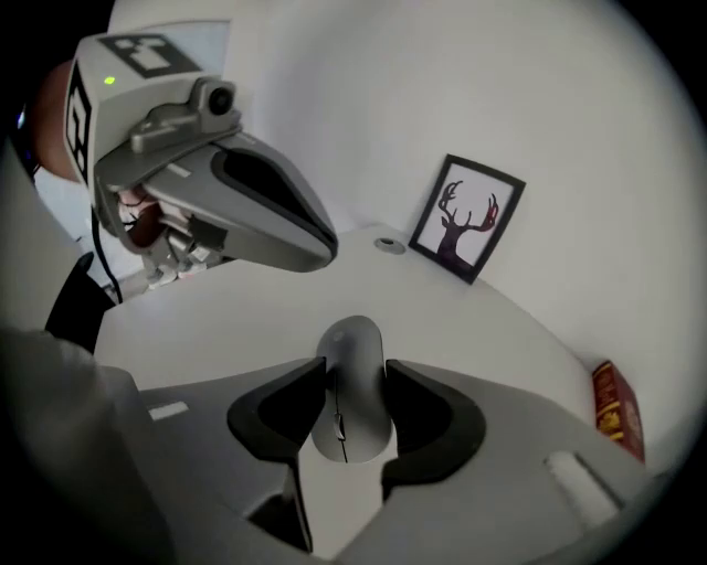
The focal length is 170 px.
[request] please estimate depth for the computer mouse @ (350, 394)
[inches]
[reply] 3.5 in
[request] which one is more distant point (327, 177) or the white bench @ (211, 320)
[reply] point (327, 177)
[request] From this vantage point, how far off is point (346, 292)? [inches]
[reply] 9.2 in
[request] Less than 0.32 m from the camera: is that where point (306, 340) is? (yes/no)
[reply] yes
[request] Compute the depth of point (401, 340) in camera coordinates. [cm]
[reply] 18.6 cm
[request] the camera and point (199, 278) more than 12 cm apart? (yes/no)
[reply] yes
